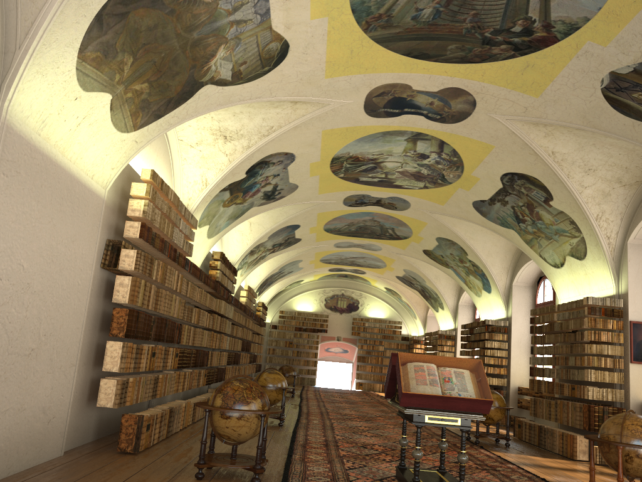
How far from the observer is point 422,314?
36979mm

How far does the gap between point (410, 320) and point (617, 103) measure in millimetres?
29791

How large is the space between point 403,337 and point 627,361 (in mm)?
24838

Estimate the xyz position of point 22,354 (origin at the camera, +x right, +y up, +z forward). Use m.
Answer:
(-3.75, -1.28, 6.98)

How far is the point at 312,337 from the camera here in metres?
37.7

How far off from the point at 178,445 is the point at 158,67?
258 inches

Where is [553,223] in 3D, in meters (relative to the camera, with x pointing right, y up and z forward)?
(6.36, 0.77, 15.17)

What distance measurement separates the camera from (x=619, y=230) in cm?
1374

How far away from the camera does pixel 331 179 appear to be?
17397mm

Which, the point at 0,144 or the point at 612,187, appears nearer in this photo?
the point at 0,144

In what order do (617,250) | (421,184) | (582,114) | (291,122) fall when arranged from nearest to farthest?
(582,114) < (291,122) < (617,250) < (421,184)

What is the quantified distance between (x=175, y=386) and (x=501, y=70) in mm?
9795

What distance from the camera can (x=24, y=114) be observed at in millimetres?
6507

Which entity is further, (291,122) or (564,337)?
(564,337)

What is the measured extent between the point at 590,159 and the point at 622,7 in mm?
5063

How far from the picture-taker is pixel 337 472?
29.2 feet

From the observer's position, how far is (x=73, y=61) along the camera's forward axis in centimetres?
681

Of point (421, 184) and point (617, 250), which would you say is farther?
point (421, 184)

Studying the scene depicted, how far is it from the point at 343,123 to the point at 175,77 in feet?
17.4

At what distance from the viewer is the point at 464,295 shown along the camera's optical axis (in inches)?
1126

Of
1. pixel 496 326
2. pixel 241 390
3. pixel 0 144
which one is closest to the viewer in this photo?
pixel 0 144

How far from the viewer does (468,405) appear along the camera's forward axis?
763 cm

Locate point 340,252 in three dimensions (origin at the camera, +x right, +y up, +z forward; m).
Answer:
(1.05, -0.03, 29.68)
